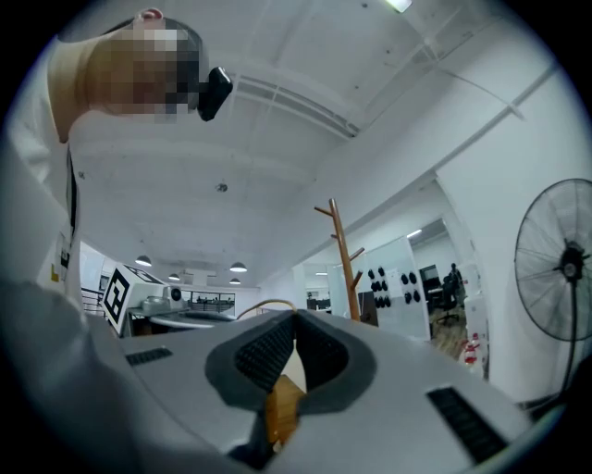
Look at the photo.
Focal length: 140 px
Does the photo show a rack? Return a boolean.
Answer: true
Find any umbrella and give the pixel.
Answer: This photo doesn't show any umbrella.
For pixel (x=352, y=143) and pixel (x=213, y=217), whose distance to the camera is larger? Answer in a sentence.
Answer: The more distant is pixel (x=213, y=217).
